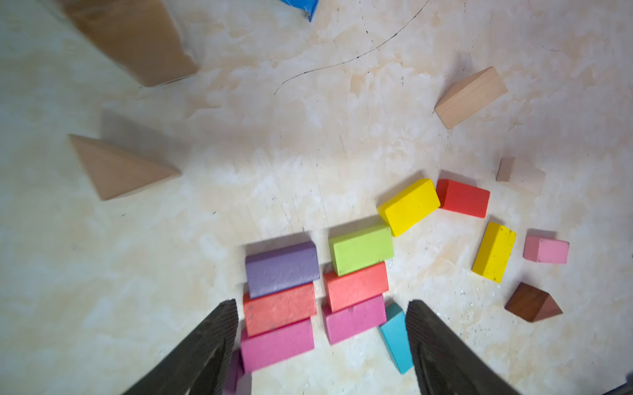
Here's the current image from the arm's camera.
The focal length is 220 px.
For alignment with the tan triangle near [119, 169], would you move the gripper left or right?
left
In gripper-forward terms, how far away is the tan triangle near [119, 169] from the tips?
0.068 m
